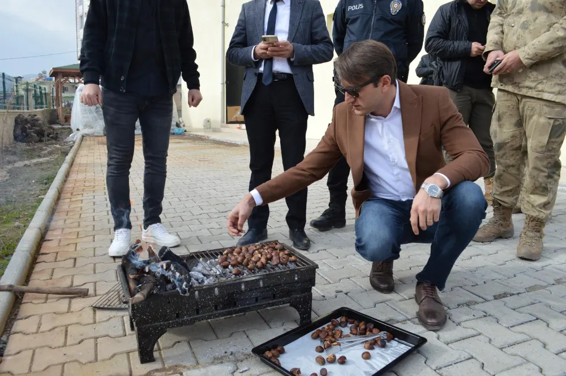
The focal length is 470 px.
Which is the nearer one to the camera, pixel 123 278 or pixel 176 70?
pixel 123 278

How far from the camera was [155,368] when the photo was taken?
2426 millimetres

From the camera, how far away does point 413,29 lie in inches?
184

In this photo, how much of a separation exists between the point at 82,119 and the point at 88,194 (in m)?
12.5

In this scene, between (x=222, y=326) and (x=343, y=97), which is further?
(x=343, y=97)

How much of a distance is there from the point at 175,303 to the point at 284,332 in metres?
0.70

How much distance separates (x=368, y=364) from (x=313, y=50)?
2.73 metres

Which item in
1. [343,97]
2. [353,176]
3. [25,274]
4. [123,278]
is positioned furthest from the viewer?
[343,97]

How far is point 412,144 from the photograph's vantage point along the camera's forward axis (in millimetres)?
2844

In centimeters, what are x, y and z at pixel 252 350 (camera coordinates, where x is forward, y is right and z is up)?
(245, -16, -84)

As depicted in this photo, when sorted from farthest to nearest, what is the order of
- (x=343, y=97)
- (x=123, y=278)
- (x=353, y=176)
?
(x=343, y=97)
(x=353, y=176)
(x=123, y=278)

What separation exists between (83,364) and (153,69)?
2498 millimetres

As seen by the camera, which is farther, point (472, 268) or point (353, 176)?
point (472, 268)

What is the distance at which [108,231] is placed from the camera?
477 centimetres

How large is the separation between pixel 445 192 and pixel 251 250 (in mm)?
1264

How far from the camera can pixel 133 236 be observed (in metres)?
4.61

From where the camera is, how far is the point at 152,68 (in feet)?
13.3

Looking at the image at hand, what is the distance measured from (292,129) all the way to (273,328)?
1929mm

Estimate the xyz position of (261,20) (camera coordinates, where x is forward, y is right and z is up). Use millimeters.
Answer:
(4246, -191, 1507)

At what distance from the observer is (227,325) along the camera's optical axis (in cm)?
286

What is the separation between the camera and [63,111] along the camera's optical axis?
2725cm

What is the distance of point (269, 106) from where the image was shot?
4203 mm

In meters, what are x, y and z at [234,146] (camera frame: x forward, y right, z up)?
(14.38, -1.47, 1.25)
